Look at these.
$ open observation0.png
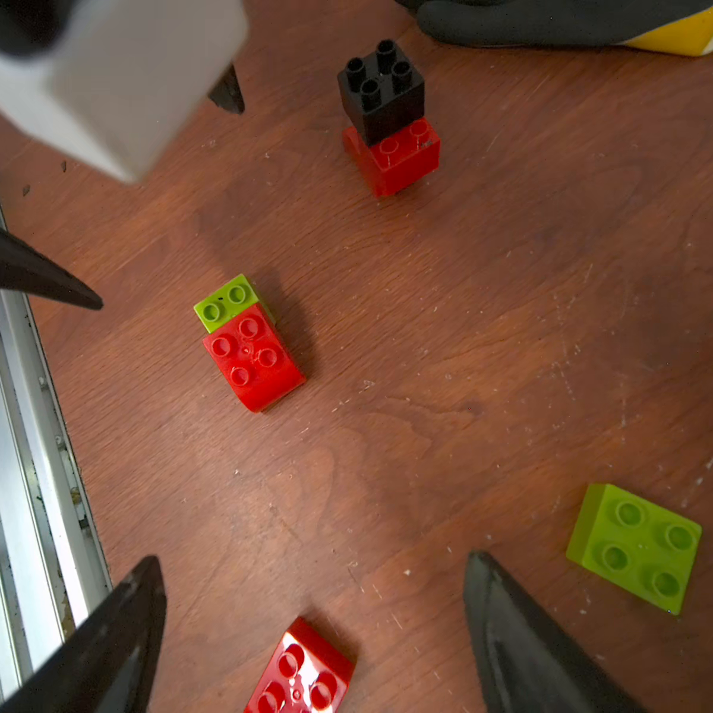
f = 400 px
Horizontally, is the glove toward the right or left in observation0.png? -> right
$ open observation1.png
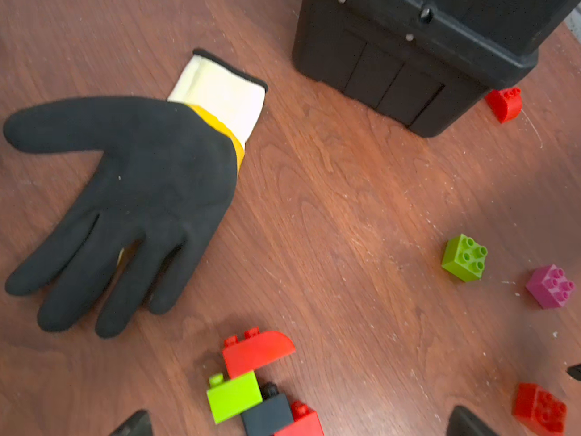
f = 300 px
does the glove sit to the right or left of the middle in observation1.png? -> left
